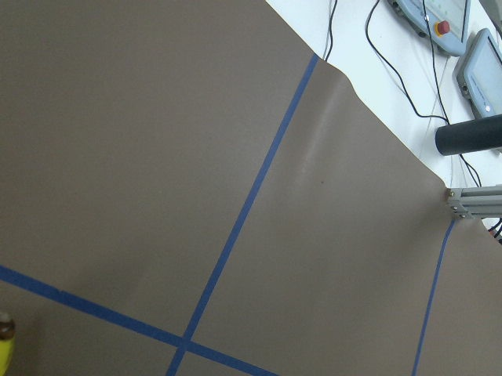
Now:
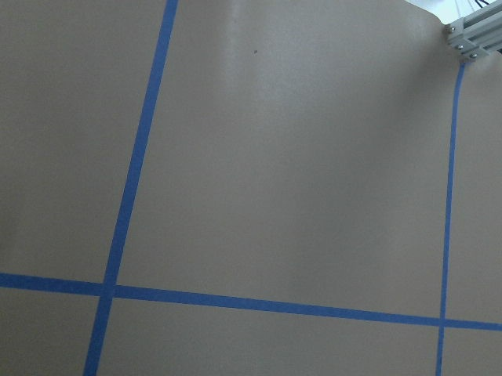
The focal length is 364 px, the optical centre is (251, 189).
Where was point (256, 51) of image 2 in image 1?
[321, 182]
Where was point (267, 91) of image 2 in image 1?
[322, 213]
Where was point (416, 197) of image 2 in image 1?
[403, 318]
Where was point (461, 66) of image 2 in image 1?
[452, 221]
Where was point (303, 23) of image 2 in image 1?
[356, 168]
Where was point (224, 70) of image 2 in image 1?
[298, 193]
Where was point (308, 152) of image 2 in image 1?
[339, 265]
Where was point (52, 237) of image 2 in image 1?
[160, 294]
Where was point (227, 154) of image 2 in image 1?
[286, 255]
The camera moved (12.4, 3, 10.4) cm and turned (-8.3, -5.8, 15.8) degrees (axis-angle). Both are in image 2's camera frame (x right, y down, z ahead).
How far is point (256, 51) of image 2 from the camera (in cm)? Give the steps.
Same point in image 1: (321, 182)
Lens distortion: small
Corrected for the turn = (321, 182) rotated by (8.3, 5.8, -15.8) degrees = (349, 104)
Shift in x = 349 - 256 = 93 px
Pixels from centre = 349 - 251 = 98 px
Depth = (focal length · move right - pixels from centre · move ahead) / shift = (364 · 12.4 - 98 · 10.4) / 93 = (4513.6 - 1019.2) / 93 = 3494.4 / 93 = 37.6 cm
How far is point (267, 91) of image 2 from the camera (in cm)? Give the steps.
Same point in image 1: (322, 213)
Lens distortion: small
Corrected for the turn = (322, 213) rotated by (8.3, 5.8, -15.8) degrees = (358, 135)
Shift in x = 358 - 267 = 91 px
Pixels from centre = 358 - 251 = 107 px
Depth = (focal length · move right - pixels from centre · move ahead) / shift = (364 · 12.4 - 107 · 10.4) / 91 = (4513.6 - 1112.8) / 91 = 3400.8 / 91 = 37.4 cm
